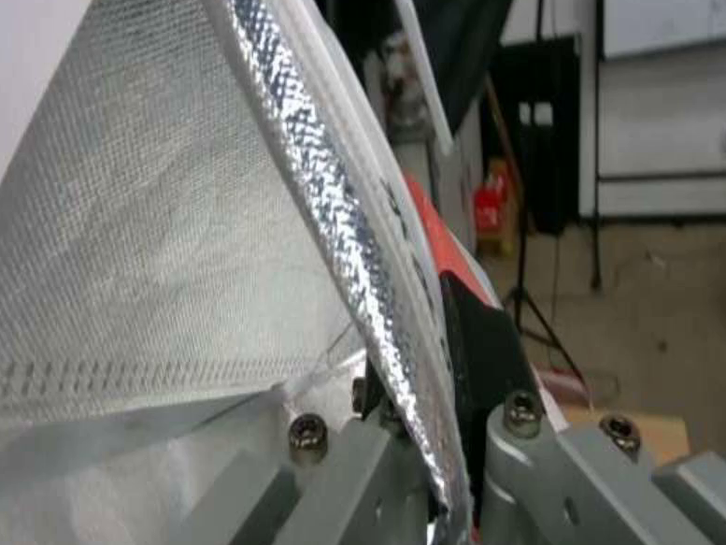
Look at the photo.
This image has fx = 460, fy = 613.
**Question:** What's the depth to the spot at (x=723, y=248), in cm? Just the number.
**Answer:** 221.2

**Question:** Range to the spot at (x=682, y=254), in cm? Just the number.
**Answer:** 224.8

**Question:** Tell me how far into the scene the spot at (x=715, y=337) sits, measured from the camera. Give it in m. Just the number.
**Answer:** 1.803

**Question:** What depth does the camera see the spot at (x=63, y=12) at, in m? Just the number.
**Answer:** 0.851

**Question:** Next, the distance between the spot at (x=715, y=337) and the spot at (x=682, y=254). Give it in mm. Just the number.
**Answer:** 556

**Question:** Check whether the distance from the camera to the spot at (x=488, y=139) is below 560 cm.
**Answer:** yep

